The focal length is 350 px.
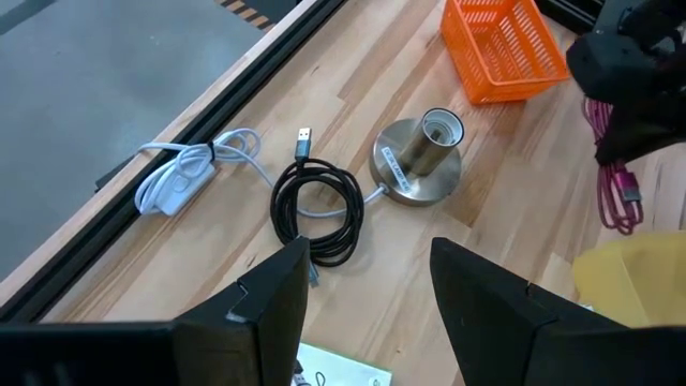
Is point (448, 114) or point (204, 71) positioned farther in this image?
point (204, 71)

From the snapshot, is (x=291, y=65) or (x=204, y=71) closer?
(x=291, y=65)

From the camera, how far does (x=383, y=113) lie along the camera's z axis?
15.86 inches

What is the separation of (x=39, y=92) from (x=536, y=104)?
158.2cm

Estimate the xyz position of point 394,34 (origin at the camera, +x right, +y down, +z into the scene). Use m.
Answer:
(0.065, -0.211, 0.451)

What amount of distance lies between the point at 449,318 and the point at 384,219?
26.6 centimetres

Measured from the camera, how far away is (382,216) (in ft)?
1.172

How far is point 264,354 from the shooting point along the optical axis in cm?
6.5

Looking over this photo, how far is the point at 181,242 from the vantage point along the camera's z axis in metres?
0.314

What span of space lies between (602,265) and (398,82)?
291 mm

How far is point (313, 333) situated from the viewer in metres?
0.306

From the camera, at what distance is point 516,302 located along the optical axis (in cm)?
6.5

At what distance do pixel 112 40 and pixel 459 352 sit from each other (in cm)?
171.8

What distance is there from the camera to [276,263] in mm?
86

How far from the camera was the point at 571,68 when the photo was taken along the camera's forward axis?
283mm

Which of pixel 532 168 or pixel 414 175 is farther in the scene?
pixel 532 168

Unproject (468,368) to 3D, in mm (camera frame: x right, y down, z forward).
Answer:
(29, 41, 81)
